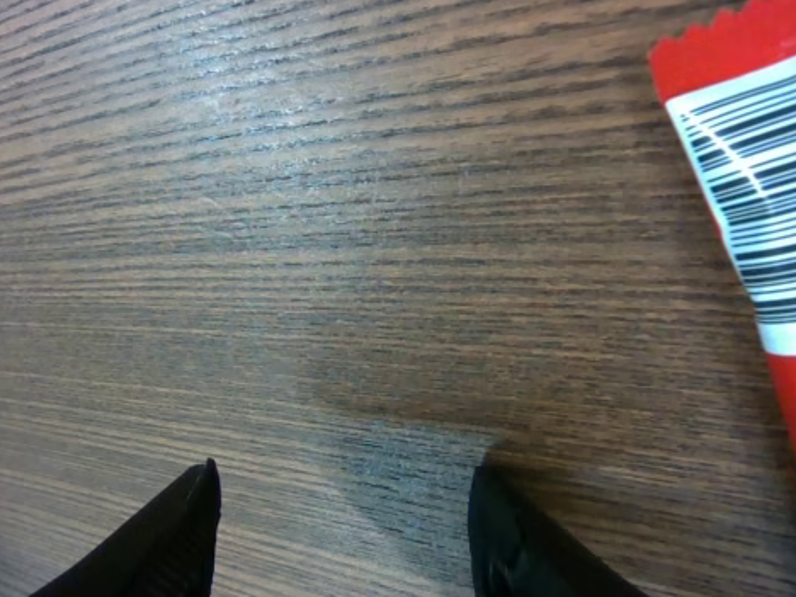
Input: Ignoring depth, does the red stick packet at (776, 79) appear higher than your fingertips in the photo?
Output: yes
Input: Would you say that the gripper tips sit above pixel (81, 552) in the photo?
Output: yes
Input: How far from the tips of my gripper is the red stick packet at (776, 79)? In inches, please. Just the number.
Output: 3
